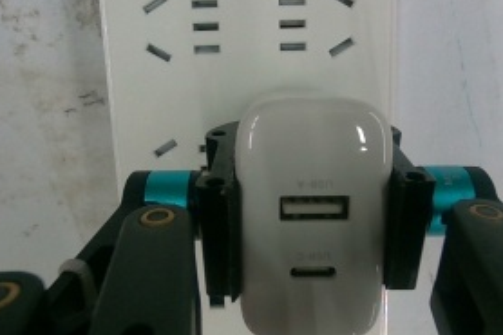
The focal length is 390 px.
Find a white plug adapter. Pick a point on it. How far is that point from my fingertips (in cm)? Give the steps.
Where the fingertips would meet: pixel (298, 198), depth ≈ 11.2 cm
White plug adapter: pixel (313, 143), depth ≈ 8.7 cm
Forward = object depth - fingertip depth = 8.7 - 11.2 = -2.5 cm
Right of the fingertips ≈ 0.2 cm
Down from the fingertips ≈ -1.3 cm
Total distance = √(forward² + right² + down²) = √((-2.5)² + 0.2² + (-1.3)²) = 2.8 cm
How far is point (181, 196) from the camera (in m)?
0.091
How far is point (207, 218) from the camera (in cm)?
8.6
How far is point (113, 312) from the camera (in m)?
0.054
